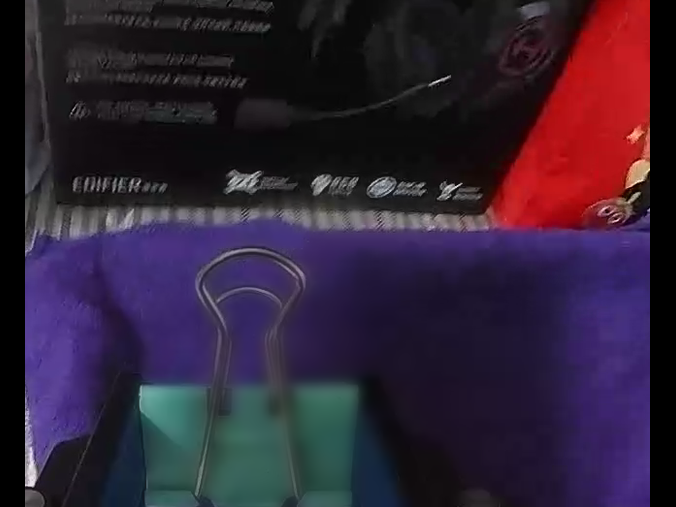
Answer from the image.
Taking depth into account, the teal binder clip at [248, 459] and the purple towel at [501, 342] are 6.4 inches apart.
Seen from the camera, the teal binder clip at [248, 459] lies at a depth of 4.3 inches.
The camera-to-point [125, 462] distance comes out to 3.6 inches.
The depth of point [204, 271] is 7.8 inches.
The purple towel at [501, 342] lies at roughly 9.7 inches from the camera.
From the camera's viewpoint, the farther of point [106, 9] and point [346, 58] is point [346, 58].
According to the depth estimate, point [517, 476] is 8.3 inches from the camera.
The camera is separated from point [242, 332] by 7.9 inches.
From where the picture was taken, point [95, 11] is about 6.7 inches away.
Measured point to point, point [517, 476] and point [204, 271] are 5.5 inches apart.
